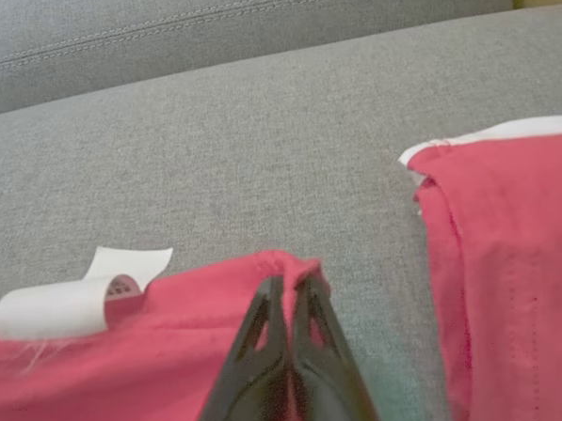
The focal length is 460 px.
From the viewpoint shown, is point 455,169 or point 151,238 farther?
point 151,238

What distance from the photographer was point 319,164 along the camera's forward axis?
21.1cm

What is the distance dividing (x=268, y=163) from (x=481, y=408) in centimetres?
14.0

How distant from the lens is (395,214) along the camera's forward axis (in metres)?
0.19

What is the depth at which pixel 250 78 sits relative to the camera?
275mm

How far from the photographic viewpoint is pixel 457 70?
24.6 centimetres

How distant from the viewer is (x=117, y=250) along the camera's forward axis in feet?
0.65

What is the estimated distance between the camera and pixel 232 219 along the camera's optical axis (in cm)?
19.8

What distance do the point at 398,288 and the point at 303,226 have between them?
0.05 metres

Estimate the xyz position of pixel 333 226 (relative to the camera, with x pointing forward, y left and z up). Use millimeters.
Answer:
(187, -21, -6)

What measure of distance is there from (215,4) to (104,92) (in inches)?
5.44

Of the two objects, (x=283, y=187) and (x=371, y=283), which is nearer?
(x=371, y=283)

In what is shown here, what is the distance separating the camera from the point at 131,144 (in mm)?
248

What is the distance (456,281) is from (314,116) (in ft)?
0.46

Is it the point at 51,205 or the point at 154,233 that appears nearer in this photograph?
the point at 154,233

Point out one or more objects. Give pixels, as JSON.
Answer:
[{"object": "white label", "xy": [67, 308]}]

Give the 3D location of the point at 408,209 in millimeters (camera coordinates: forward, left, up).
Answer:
(187, -51, 0)

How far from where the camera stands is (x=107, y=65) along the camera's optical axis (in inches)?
16.20
